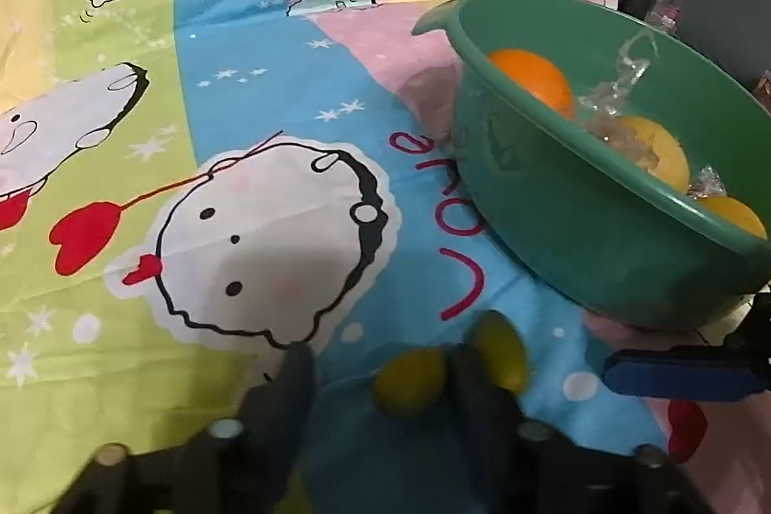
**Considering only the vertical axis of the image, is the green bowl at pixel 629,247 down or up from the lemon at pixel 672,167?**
Down

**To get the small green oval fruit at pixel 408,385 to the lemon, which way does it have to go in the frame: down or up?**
Up

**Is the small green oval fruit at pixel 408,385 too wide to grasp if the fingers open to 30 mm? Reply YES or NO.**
NO

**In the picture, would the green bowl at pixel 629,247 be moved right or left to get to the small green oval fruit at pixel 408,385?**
Left

